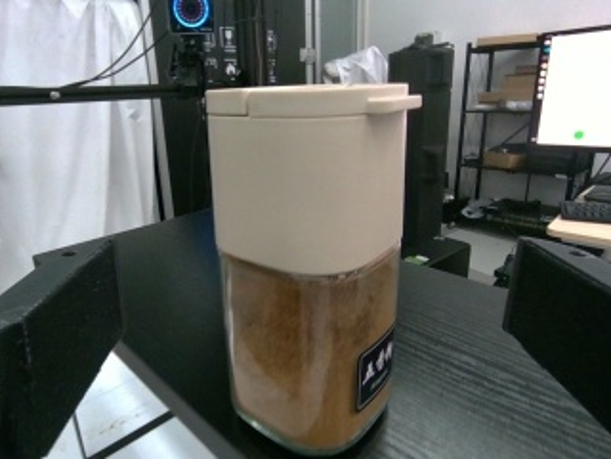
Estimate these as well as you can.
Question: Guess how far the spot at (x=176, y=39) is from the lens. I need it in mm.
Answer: Roughly 1157 mm

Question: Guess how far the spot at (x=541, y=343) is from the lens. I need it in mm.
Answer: Roughly 93 mm

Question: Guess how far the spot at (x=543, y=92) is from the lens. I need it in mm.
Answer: Roughly 1378 mm

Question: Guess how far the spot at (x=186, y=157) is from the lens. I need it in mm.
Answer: Roughly 1974 mm

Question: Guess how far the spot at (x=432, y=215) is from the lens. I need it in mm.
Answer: Roughly 2460 mm

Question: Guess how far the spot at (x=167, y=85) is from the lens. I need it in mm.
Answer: Roughly 1198 mm

